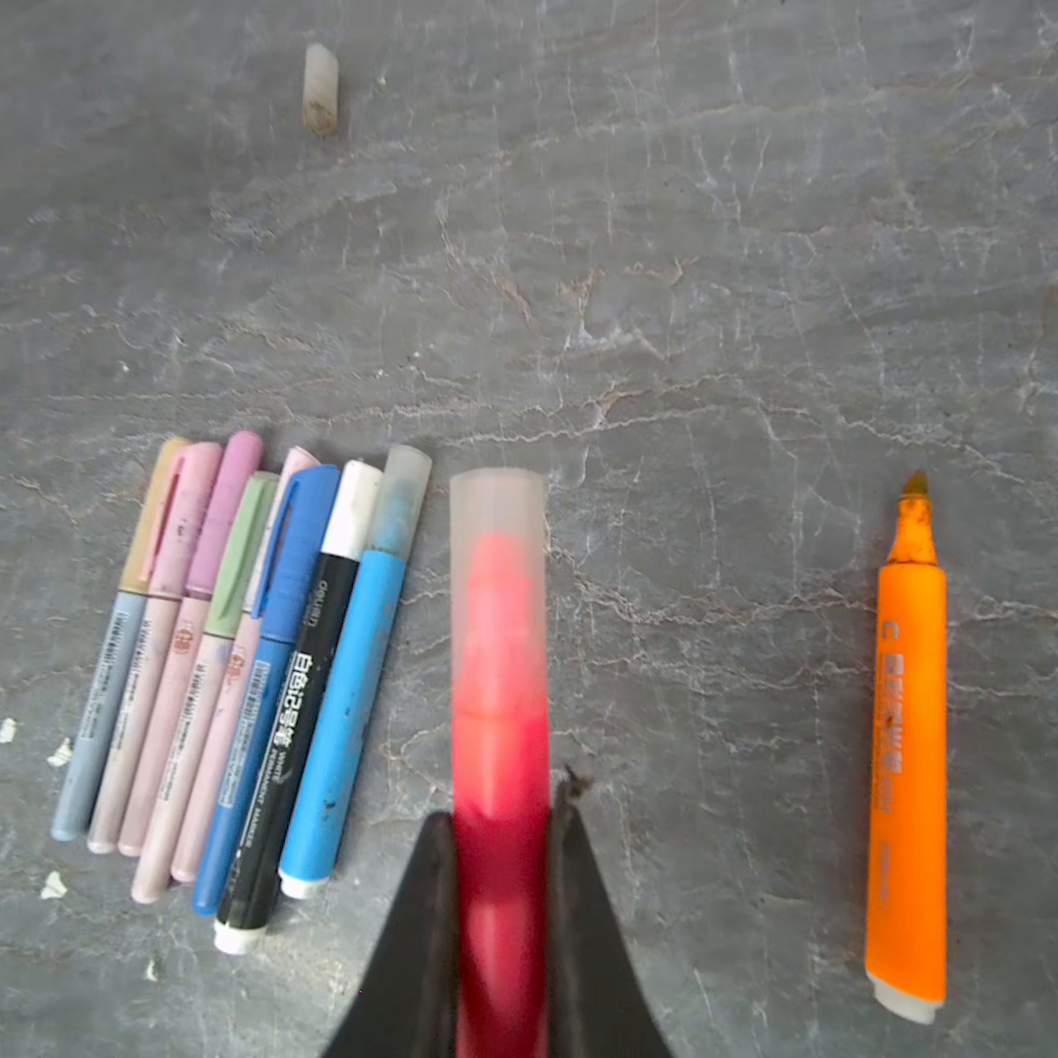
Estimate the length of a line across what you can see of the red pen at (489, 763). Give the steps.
Real span ≈ 1.4 cm
Edges: (453, 764), (549, 762)
Span in the image = √((549 − 453)² + (764 − 762)²) = 96 px
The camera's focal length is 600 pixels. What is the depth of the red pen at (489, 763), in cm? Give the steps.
Depth = focal length × real span / span in the image = 600 × 1.4 / 96 = 8.8 cm
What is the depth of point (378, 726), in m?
0.20
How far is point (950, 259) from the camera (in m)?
0.19
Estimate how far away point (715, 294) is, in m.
0.21
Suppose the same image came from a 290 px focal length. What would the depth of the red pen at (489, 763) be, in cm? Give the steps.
Depth = focal length × real span / span in the image = 290 × 1.4 / 96 = 4.2 cm
